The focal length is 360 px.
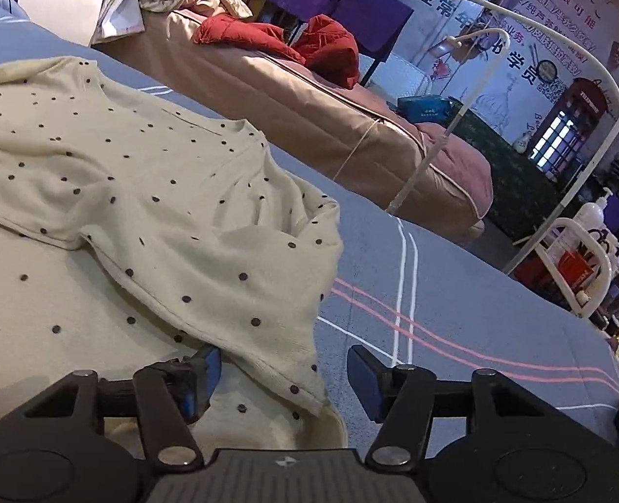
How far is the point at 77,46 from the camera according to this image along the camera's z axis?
1.105 feet

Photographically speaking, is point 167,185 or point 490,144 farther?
point 490,144

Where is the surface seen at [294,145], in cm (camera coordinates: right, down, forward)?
(-4.0, -29.2, 98.1)

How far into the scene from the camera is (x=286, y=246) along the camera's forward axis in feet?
0.663

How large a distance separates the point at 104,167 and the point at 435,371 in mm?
257

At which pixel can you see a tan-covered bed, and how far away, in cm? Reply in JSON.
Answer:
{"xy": [333, 121], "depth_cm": 94.1}

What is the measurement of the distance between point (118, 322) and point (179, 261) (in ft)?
0.156

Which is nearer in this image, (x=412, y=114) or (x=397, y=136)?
(x=397, y=136)

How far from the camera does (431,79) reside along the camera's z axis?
9.798 feet

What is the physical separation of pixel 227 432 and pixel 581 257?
3.176 ft

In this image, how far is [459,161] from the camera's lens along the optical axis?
1032mm

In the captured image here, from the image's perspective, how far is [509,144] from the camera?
10.184 feet

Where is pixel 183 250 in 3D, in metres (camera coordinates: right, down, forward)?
(-0.065, -0.001, 0.182)

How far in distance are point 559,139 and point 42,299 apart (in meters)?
4.450

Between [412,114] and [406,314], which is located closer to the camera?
[406,314]

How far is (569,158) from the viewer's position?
3.251m

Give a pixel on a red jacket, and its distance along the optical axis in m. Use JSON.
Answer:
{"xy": [309, 43], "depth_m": 1.040}

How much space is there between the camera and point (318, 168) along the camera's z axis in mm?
1005

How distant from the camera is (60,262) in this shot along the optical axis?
0.143 m
